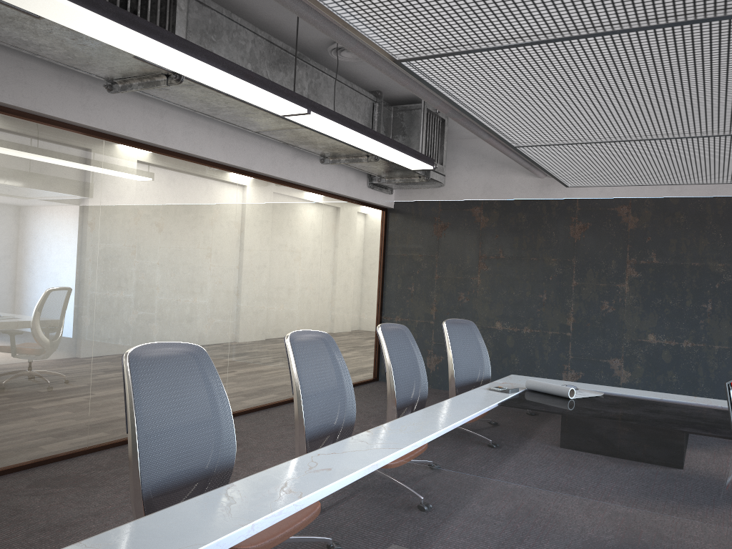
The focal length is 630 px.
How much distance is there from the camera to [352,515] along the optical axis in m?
1.87

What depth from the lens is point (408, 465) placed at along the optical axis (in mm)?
2408

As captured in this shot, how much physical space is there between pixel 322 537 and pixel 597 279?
6564 millimetres

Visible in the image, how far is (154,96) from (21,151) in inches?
37.9

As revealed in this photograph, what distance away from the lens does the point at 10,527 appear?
11.2 feet

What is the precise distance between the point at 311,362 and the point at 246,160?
138 inches

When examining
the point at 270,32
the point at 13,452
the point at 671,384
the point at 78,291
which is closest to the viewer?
the point at 13,452

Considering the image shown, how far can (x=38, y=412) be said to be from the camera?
447cm

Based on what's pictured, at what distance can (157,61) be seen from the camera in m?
3.09

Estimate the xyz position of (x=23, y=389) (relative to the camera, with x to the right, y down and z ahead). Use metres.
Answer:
(-2.35, 0.79, 4.36)

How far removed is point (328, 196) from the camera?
764 cm

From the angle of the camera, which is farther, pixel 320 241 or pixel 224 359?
pixel 320 241

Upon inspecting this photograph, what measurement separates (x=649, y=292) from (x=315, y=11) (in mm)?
5532

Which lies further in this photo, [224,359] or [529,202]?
[529,202]

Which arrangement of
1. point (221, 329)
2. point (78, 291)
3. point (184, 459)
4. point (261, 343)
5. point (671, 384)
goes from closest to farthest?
point (184, 459) → point (78, 291) → point (221, 329) → point (261, 343) → point (671, 384)

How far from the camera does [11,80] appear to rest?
4068 millimetres

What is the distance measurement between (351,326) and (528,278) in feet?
7.67

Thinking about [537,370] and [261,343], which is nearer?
[261,343]

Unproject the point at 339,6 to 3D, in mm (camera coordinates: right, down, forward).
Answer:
(-84, -860, 2035)

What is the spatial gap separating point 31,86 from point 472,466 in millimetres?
3719

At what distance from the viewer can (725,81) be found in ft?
8.37

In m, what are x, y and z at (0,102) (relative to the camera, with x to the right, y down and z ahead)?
(-2.33, -1.09, 4.03)

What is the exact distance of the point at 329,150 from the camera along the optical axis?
622 cm
